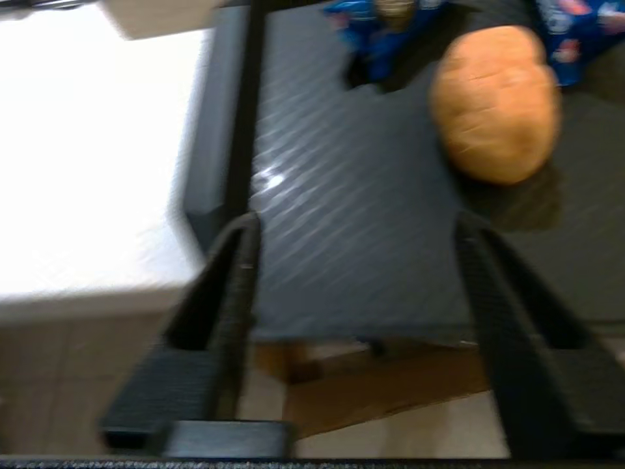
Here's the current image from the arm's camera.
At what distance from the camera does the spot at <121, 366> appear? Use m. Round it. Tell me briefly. The range from the camera to the spot at <121, 366> is 1.03 m.
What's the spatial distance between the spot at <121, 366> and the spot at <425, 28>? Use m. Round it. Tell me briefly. The spot at <121, 366> and the spot at <425, 28> are 1.02 m apart.
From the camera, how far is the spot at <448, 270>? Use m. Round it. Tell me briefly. The distance from the camera to the spot at <448, 270> is 0.23 m.
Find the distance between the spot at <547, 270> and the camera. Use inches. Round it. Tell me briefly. The spot at <547, 270> sits 9 in from the camera.
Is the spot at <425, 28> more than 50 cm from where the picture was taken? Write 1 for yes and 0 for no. 0
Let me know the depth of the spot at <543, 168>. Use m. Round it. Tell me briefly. Seen from the camera, the spot at <543, 168> lies at a depth of 0.25 m.
